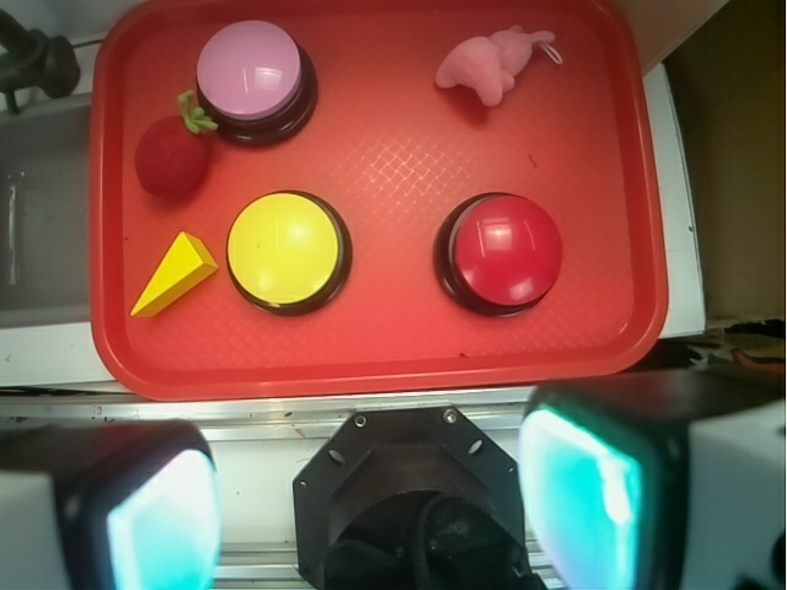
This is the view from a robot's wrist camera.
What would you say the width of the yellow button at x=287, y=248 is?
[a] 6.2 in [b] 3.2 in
[b]
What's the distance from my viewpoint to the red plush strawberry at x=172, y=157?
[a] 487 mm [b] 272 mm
[b]
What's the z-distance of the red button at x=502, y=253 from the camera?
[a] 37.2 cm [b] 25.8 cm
[b]
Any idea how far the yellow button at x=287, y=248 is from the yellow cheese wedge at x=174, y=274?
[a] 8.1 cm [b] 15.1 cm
[a]
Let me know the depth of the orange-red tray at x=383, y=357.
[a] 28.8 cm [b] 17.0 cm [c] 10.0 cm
[a]
